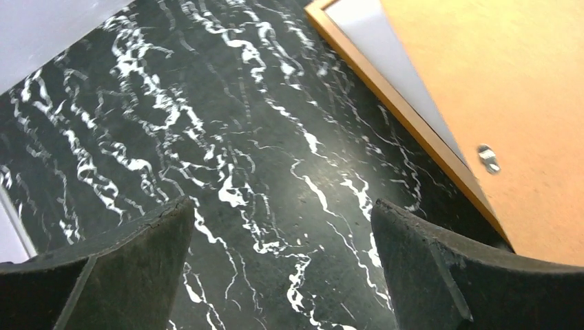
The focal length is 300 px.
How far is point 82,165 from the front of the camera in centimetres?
41.3

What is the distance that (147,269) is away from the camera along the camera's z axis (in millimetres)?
100

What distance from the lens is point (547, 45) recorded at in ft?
0.619

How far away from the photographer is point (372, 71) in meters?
0.379

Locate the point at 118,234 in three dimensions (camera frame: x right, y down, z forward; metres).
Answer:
(-0.054, 0.021, 0.095)

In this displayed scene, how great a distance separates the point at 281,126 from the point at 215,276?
0.678 ft

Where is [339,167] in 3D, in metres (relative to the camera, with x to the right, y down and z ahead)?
(0.066, -0.001, 0.376)

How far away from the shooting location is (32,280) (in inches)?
2.18

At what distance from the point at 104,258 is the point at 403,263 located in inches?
3.85

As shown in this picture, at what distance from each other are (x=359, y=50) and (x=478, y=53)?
0.708ft

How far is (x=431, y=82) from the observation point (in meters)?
0.214

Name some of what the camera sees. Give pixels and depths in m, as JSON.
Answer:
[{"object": "pale grey-white sheet", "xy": [386, 41], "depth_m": 0.398}]

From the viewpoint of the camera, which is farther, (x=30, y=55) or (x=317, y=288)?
(x=30, y=55)

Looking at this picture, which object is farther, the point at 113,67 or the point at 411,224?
the point at 113,67

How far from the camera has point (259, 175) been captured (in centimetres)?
38.4

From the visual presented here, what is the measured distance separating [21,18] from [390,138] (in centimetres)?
51.4

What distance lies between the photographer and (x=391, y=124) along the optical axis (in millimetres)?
380

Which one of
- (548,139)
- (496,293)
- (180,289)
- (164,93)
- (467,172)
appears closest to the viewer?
(496,293)
